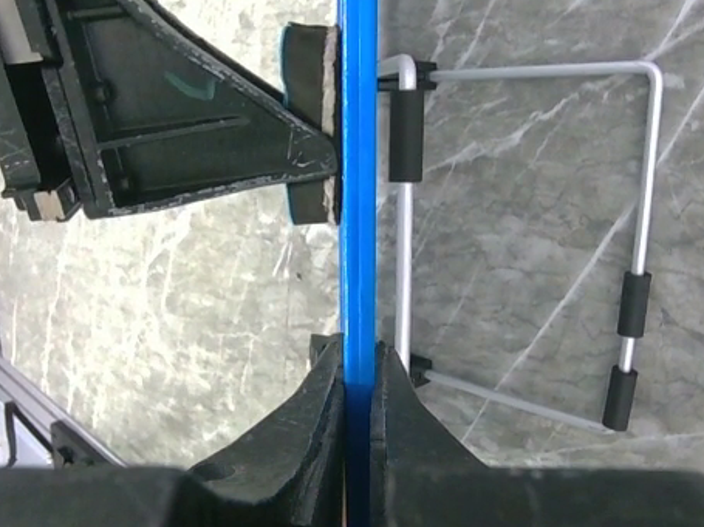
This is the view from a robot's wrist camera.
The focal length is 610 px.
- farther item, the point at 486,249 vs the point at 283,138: point at 486,249
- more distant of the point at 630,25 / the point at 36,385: point at 36,385
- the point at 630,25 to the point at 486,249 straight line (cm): 11.1
